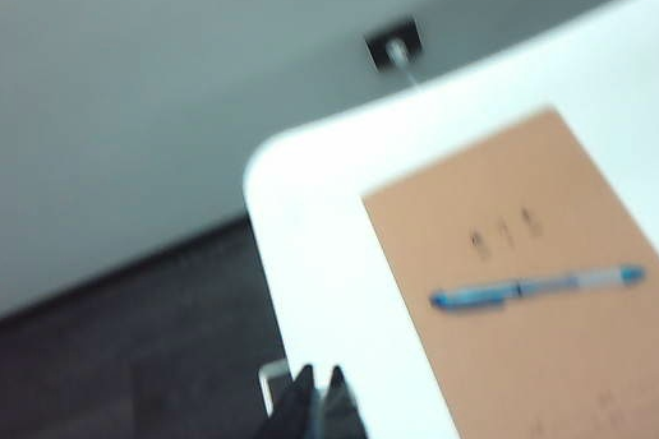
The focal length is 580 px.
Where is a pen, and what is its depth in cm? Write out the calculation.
Pixel: (480, 295)
Endpoints: (432, 303), (644, 271)
Apparent size = sqrt((644 - 432)**2 + (303 - 271)**2) = 214 px
Actual size ~ 15.2 cm
Distance from the camera = focal length * actual size / apparent size = 580 * 15.2 / 214 = 41.2 cm
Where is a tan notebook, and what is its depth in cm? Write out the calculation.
Pixel: (613, 372)
Endpoints: (429, 359), (656, 255)
Apparent size = sqrt((656 - 429)**2 + (359 - 255)**2) = 250 px
Actual size ~ 17.9 cm
Distance from the camera = focal length * actual size / apparent size = 580 * 17.9 / 250 = 41.5 cm
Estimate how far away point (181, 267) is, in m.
1.296
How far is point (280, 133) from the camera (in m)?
1.080
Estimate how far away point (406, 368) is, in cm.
42.1
